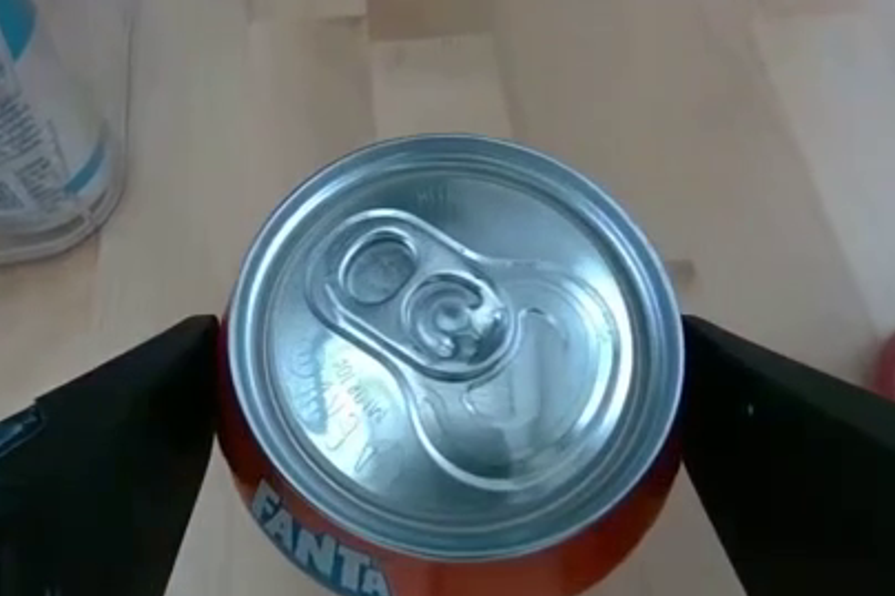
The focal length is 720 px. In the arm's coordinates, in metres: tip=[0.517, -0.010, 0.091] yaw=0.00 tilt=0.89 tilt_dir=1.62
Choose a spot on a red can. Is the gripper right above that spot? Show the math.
Red can: at (457, 357)
Going straight down, the gripper lands at: (418, 351)
Gap right in the image ≈ 0.004 m
Gap up in the image ≈ -0.008 m
Image right, in the arm's axes = (cos(yaw), sin(yaw)) = (cos(0.00), sin(0.00)) = (1.000, 0.000)
Image up, in the arm's axes = (-sin(yaw), cos(yaw)) = (0.000, 1.000)
Move = gap right × image right + gap up × image up = 0.004 × (1.000, 0.000) + (-0.008) × (0.000, 1.000) = (0.004, -0.008) m
Goal = tip + move = (0.517, -0.010) + (0.004, -0.008) = (0.521, -0.018) m
Length of the move = √(0.004² + (-0.008)²) = 0.009 m
Lined up (within 0.02 m)? 0.009 < 0.02, so yes
